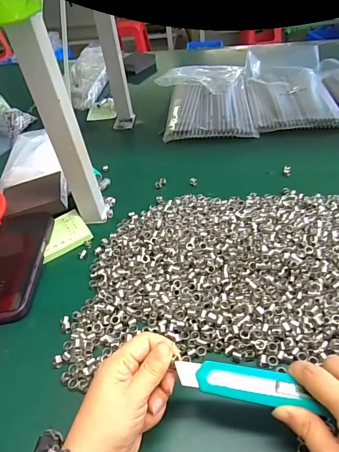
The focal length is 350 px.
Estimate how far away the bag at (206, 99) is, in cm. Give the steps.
Opposite edges: (164, 131), (258, 131)
Physical size ≈ 21.4 cm
Size in pixels = 258 − 164 = 94 px
Depth = focal length × physical size ÷ size in pixels = 350 × 21.4 ÷ 94 = 79.7 cm
